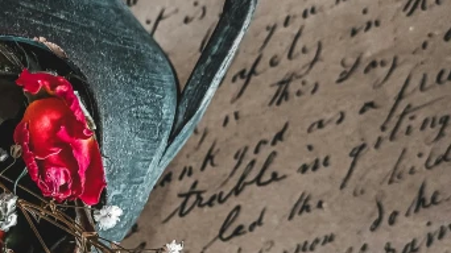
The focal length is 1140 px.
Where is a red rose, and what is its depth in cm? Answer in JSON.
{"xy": [58, 141], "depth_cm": 29.4}
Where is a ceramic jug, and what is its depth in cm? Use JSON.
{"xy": [89, 13], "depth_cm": 35.2}
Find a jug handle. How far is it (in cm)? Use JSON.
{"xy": [230, 17], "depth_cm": 36.4}
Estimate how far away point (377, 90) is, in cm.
42.5
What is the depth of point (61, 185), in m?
0.30
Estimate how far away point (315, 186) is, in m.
0.43
